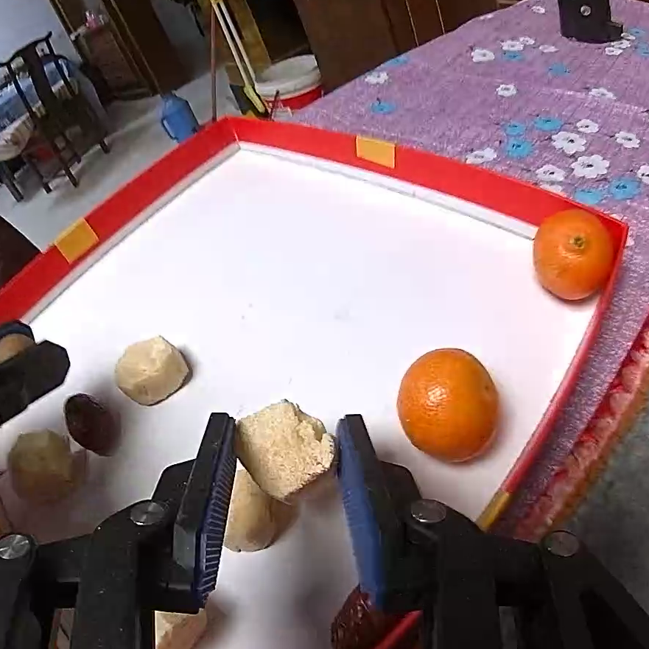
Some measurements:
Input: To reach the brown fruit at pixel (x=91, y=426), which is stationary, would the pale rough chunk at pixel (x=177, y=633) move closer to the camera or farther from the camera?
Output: farther
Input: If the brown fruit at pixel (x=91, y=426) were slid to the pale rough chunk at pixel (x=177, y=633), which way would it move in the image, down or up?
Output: down
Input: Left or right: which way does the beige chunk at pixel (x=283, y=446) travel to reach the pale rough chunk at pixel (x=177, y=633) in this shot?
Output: left
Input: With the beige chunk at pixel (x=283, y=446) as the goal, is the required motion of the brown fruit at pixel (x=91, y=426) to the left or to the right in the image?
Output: right
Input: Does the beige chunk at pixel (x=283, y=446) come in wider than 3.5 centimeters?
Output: No.
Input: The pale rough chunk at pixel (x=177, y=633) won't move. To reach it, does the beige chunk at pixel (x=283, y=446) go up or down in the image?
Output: down
